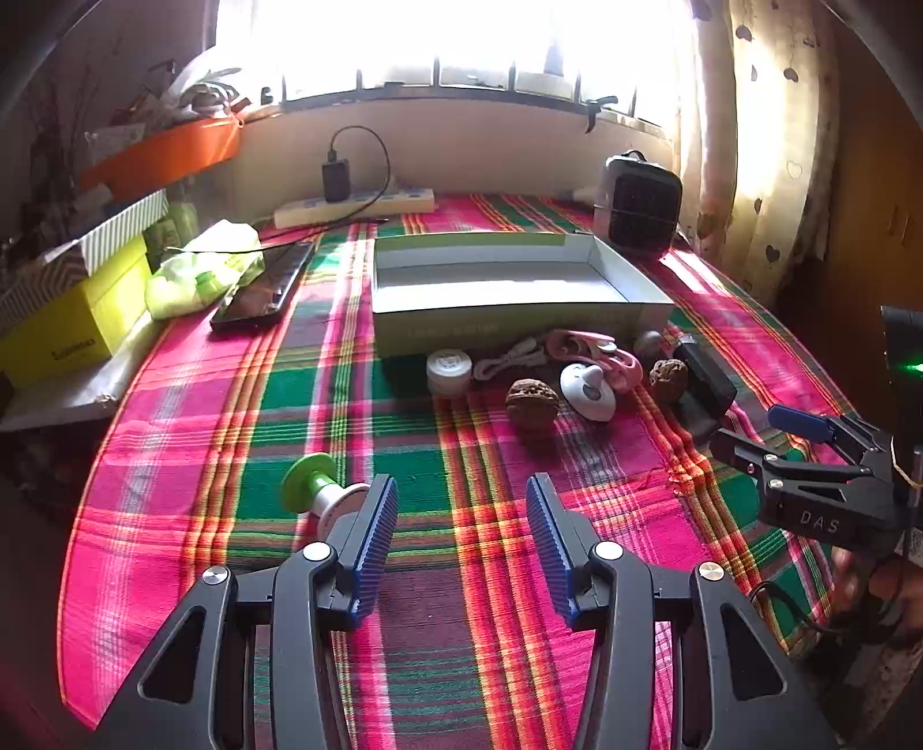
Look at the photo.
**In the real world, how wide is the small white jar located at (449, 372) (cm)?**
2.6 centimeters

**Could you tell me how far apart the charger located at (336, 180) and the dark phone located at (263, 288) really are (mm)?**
265 millimeters

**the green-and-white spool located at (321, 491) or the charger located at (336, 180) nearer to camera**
The green-and-white spool

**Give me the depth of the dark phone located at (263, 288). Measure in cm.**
29.8 centimeters

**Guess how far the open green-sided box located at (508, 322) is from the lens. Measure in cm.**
23.4 centimeters

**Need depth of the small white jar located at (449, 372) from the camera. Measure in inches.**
8.0 inches

